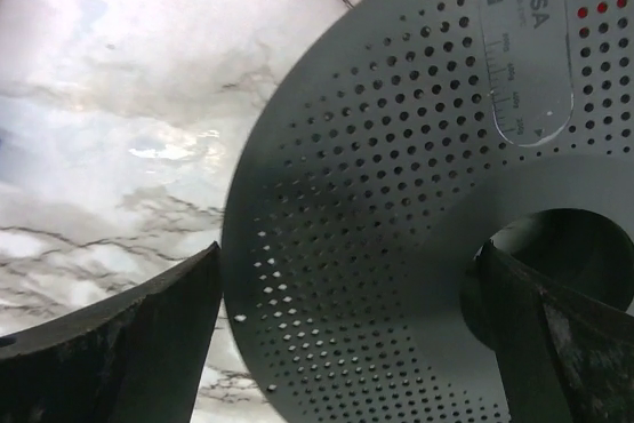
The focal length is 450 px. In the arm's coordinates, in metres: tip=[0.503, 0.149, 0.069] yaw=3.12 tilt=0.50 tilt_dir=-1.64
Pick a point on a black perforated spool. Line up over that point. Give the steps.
Black perforated spool: pixel (379, 172)
Going straight down, the gripper lands at: (350, 256)
Error right in the picture ≈ 0.009 m
Error up in the picture ≈ 0.034 m
Picture right, in the arm's axes = (cos(yaw), sin(yaw)) = (cos(3.12), sin(3.12)) = (-1.000, 0.022)
Picture up, in the arm's axes = (-sin(yaw), cos(yaw)) = (-0.022, -1.000)
Move = error right * picture right + error up * picture up = 0.009 * (-1.000, 0.022) + 0.034 * (-0.022, -1.000) = (-0.010, -0.034) m
New position = tip + move = (0.503, 0.149) + (-0.010, -0.034) = (0.493, 0.115) m
Distance to move = sqrt((-0.010)^2 + (-0.034)^2) = 0.035 m
Lined up already (within 0.02 m)? 0.035 >= 0.02, so no
